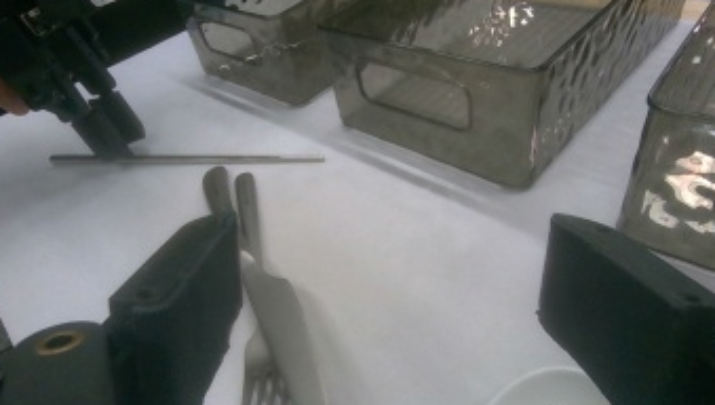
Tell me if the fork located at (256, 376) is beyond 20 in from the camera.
no

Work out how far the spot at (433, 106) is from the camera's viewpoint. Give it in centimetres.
about 27.7 cm

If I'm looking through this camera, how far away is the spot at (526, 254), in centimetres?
about 23.3 cm

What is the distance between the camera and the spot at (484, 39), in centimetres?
about 41.1 cm

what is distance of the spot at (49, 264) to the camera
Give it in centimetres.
about 28.4 cm

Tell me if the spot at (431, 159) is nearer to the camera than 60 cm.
yes

